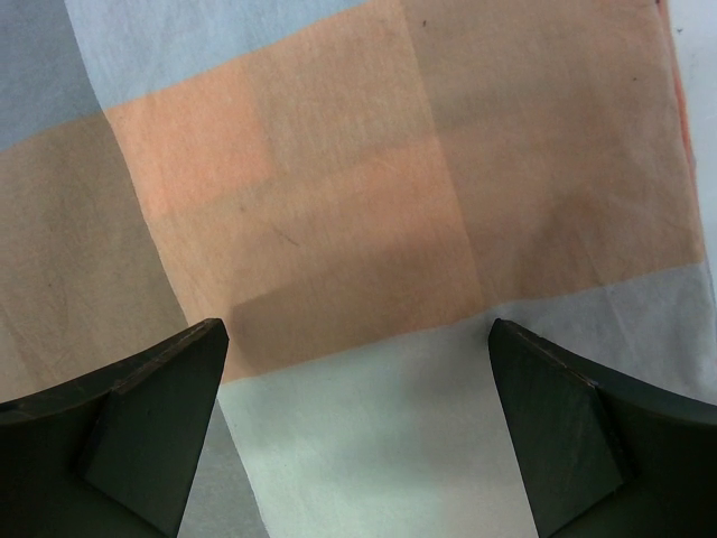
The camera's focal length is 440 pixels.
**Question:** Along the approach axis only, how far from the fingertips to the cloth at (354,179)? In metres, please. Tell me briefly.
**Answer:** Approx. 0.034 m.

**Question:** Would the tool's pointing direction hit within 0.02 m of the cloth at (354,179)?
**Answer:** No.

